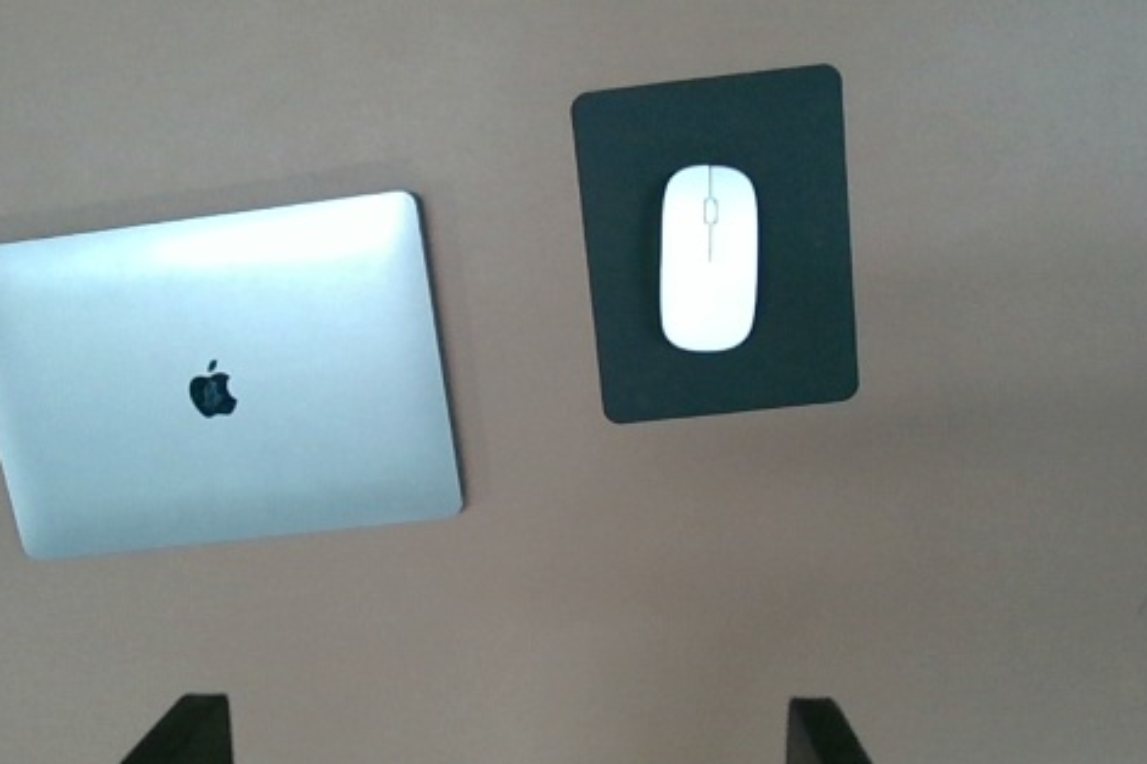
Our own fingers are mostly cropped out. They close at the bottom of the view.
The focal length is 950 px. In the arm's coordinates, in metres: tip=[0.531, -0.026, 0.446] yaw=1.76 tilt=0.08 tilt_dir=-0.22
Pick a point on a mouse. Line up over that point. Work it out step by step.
Mouse: at (709, 198)
Spot straight below the gripper: (575, 370)
Offset right in the image ≈ 0.083 m
Offset up in the image ≈ 0.106 m
Image right, in the arm's axes = (cos(yaw), sin(yaw)) = (cos(1.76), sin(1.76)) = (-0.188, 0.982)
Image up, in the arm's axes = (-sin(yaw), cos(yaw)) = (-0.982, -0.188)
Move = offset right * image right + offset up * image up = 0.083 * (-0.188, 0.982) + 0.106 * (-0.982, -0.188) = (-0.120, 0.062) m
Goal = tip + move = (0.531, -0.026) + (-0.120, 0.062) = (0.411, 0.036) m
Length of the move = sqrt((-0.120)^2 + 0.062^2) = 0.135 m
Lined up to begin with (within 0.02 m)? 0.135 >= 0.02, so no
